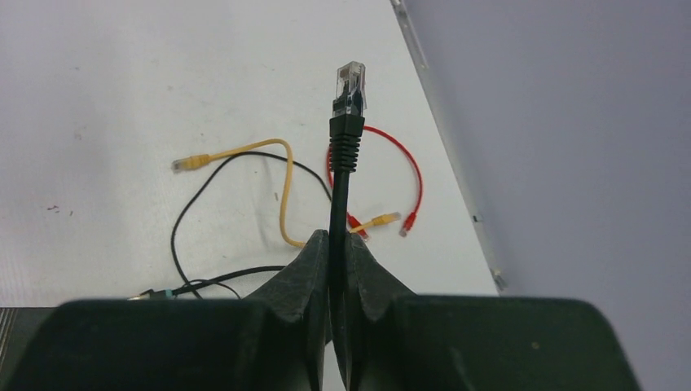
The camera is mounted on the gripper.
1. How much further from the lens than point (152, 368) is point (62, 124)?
35.1 centimeters behind.
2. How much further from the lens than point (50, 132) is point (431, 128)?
30.0 centimeters behind.
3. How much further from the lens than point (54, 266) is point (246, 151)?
13.2 centimeters behind.
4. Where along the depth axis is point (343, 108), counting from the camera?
The camera is 13.7 centimeters from point (343, 108).
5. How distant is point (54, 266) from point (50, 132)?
Estimated: 14.4 centimeters.
